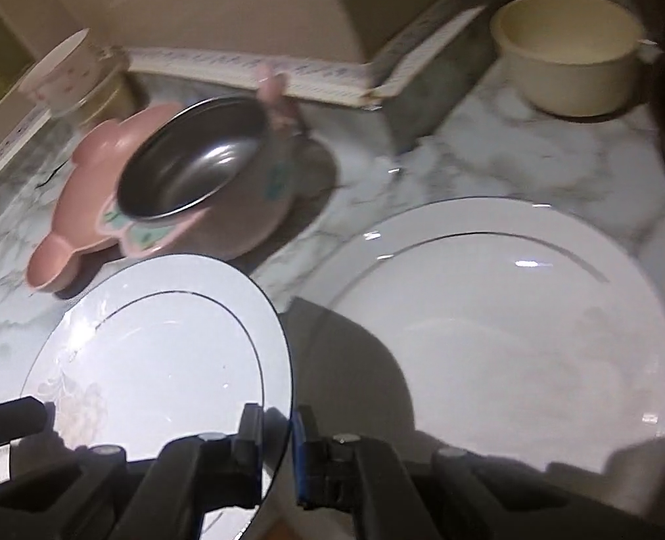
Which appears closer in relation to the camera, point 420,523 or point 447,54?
point 420,523

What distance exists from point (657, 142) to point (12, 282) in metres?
0.611

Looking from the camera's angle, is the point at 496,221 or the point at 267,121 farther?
the point at 267,121

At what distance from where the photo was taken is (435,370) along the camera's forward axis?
0.240m

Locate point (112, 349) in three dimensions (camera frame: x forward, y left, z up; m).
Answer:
(0.201, 0.097, -0.035)

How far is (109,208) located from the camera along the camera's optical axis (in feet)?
1.081

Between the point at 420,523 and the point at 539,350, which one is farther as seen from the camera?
the point at 539,350

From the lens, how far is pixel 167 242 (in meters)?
0.280

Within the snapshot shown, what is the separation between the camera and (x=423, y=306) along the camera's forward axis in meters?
0.259

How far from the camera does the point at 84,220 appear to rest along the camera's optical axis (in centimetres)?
44.6

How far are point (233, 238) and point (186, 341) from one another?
0.414 ft

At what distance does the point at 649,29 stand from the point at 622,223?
225 mm

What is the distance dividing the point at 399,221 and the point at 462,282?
4.7 centimetres

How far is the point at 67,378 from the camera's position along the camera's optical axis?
0.198 metres

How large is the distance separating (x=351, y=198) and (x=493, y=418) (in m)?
0.183

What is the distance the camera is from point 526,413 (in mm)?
213

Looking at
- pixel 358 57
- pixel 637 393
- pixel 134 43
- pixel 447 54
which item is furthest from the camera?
pixel 134 43

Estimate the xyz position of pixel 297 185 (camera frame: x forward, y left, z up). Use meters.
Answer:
(0.369, 0.026, 0.064)

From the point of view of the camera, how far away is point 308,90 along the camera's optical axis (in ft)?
1.121

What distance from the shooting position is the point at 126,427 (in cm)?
18.1

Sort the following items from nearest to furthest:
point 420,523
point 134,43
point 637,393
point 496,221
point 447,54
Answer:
1. point 420,523
2. point 637,393
3. point 496,221
4. point 447,54
5. point 134,43

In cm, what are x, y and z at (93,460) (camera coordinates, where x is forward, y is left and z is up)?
(7.9, 4.4, -3.5)

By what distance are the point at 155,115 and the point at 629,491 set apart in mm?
510
